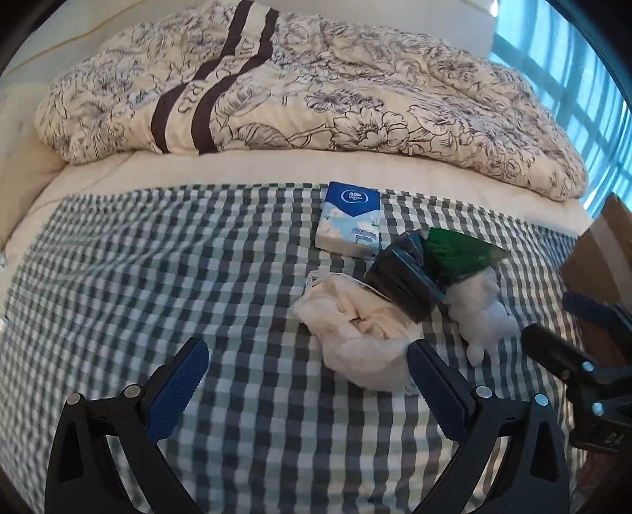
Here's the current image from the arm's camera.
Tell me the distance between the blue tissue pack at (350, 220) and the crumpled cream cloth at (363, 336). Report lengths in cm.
10.3 cm
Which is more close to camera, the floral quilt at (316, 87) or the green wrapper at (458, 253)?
the green wrapper
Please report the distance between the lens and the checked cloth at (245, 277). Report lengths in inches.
7.5 in
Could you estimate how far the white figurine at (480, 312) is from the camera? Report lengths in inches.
5.5 in
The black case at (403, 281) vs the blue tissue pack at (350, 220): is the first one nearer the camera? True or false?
true
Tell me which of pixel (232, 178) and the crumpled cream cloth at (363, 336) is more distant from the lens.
pixel (232, 178)
